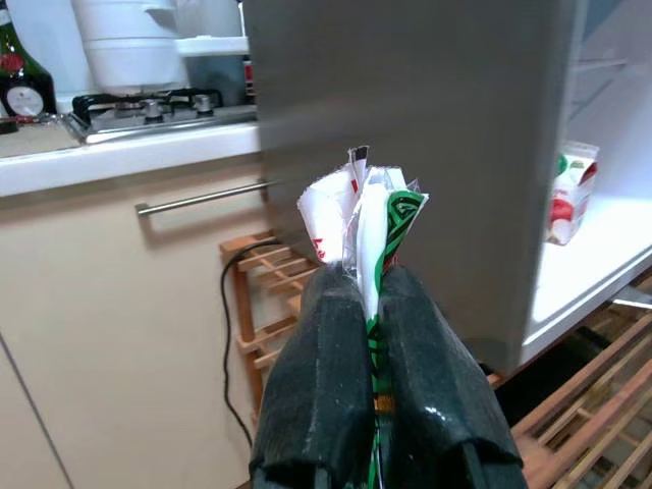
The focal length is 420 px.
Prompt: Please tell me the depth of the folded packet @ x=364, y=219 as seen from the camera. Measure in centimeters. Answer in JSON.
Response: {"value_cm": 8.9}

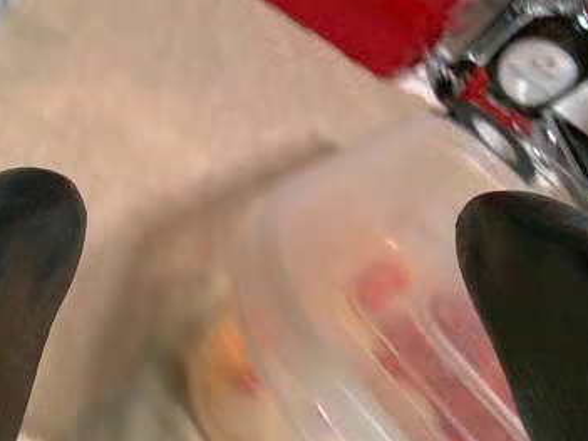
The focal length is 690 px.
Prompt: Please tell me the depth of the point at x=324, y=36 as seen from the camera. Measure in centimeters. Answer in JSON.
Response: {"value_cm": 43.6}

